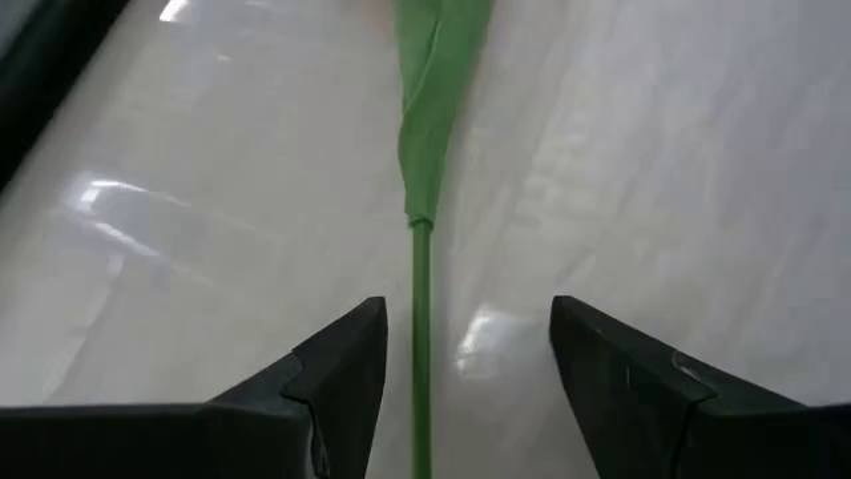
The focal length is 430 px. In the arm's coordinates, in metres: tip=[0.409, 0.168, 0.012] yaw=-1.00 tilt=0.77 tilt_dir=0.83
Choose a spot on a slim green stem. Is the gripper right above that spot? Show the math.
Slim green stem: at (420, 333)
Where the gripper would land: (472, 322)
Gap right in the image ≈ -0.013 m
Gap up in the image ≈ -0.002 m
Image right, in the arm's axes = (cos(yaw), sin(yaw)) = (cos(-1.00), sin(-1.00)) = (0.540, -0.841)
Image up, in the arm's axes = (-sin(yaw), cos(yaw)) = (0.841, 0.540)
Move = gap right × image right + gap up × image up = -0.013 × (0.540, -0.841) + (-0.002) × (0.841, 0.540) = (-0.009, 0.010) m
Target = tip + move = (0.409, 0.168) + (-0.009, 0.010) = (0.400, 0.178) m
Length of the move = √((-0.009)² + 0.010²) = 0.013 m
Lined up (within 0.02 m)? 0.013 < 0.02, so yes
